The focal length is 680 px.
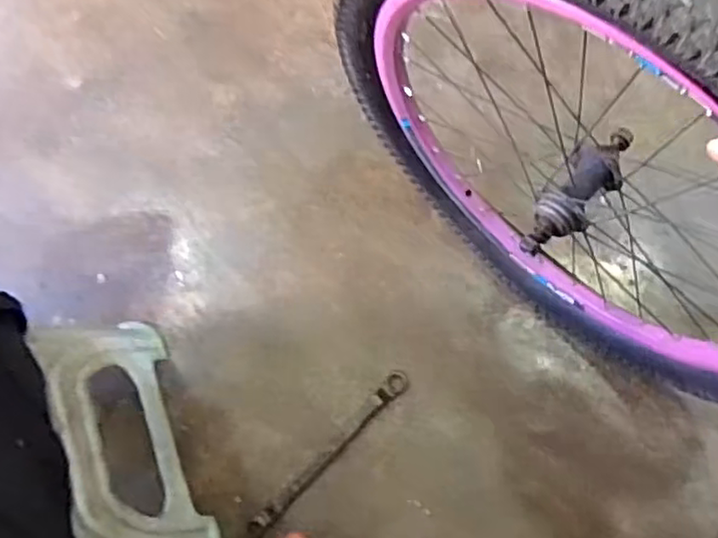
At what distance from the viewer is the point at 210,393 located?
0.795 m

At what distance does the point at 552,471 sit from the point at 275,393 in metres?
0.311

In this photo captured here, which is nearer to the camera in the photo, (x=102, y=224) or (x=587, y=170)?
(x=587, y=170)

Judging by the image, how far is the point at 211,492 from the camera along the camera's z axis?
762 mm

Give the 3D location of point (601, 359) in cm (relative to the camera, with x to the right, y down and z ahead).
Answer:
(26.9, 9.9, 73.2)

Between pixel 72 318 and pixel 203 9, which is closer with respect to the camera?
pixel 72 318

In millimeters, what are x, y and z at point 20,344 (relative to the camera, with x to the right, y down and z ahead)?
(-259, 56, 589)

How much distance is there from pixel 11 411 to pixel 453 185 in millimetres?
426

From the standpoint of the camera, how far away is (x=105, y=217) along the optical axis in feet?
2.836

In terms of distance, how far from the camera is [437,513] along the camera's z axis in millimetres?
722

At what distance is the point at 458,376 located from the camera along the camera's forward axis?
0.755 m

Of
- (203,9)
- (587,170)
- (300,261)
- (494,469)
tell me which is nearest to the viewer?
(587,170)

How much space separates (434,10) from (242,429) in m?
0.565

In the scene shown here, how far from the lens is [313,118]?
33.71 inches

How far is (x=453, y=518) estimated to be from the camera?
72.0 cm

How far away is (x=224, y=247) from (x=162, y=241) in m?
0.074

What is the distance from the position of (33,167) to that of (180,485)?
0.437 metres

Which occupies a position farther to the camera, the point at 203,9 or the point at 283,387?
the point at 203,9

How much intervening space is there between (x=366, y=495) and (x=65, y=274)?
42.5 cm

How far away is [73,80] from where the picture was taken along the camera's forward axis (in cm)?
91.6

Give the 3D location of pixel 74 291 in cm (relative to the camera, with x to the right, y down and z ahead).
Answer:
(-31.5, 2.2, 83.9)

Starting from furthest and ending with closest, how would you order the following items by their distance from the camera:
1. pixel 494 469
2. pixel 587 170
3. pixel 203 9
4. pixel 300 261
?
pixel 203 9
pixel 300 261
pixel 494 469
pixel 587 170

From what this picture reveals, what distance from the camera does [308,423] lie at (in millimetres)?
765
